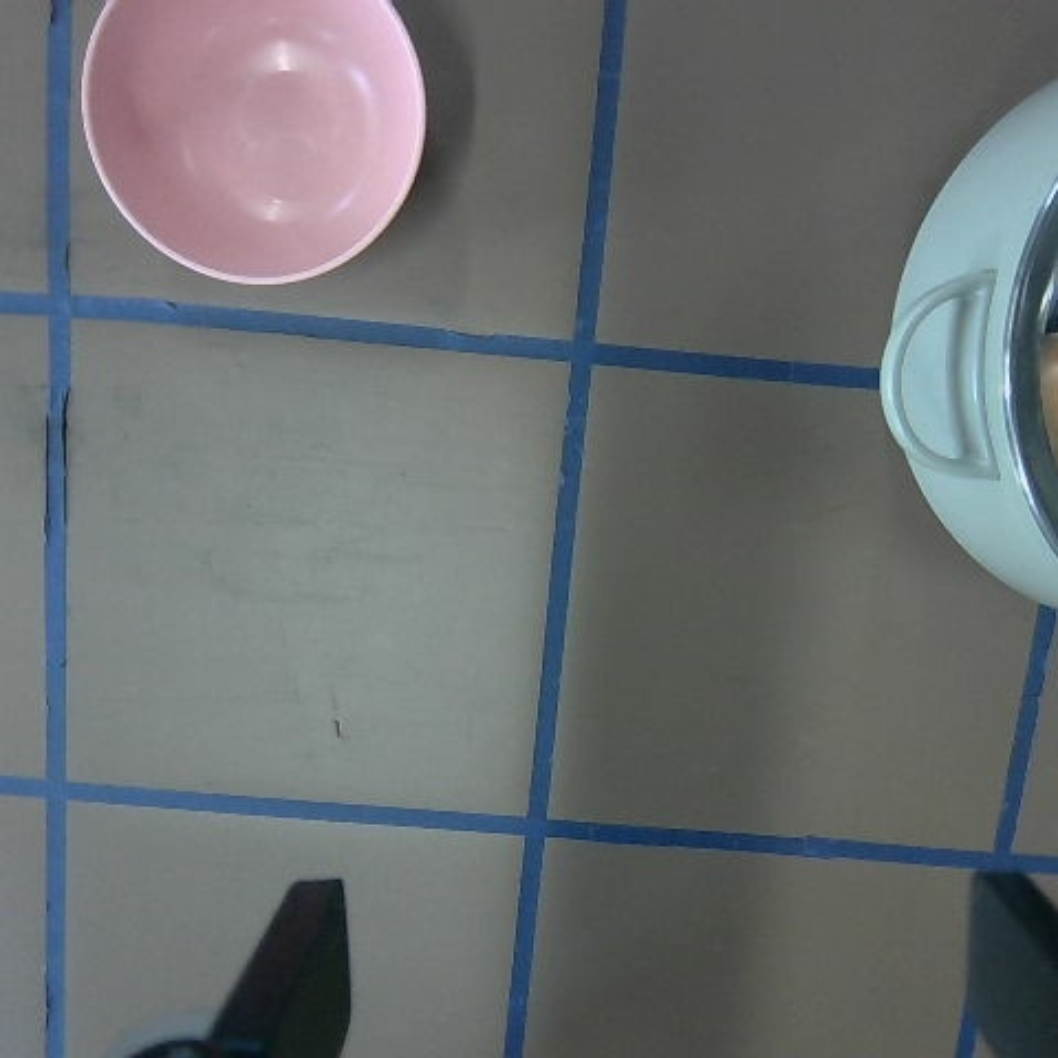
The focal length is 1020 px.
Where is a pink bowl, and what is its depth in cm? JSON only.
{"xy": [252, 126], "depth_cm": 44.6}
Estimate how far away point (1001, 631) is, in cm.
50.2
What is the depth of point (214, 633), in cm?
49.4
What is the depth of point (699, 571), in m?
0.494
